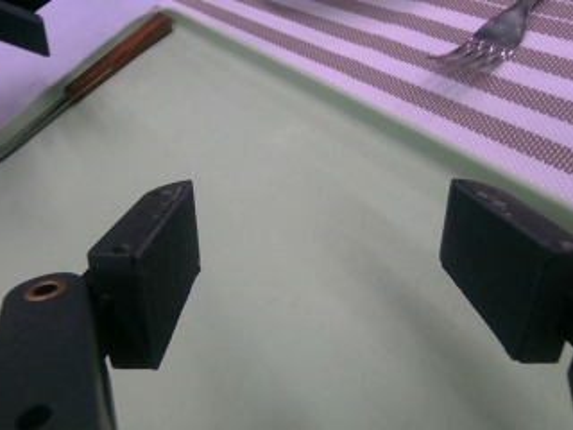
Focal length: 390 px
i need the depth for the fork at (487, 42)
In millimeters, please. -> roughly 198 millimeters
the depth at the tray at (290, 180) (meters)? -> roughly 0.192 meters
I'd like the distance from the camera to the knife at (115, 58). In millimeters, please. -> roughly 297 millimeters
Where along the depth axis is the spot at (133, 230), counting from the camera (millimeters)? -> roughly 78 millimeters
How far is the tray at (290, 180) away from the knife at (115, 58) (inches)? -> roughly 7.8 inches
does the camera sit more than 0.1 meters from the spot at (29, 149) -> yes
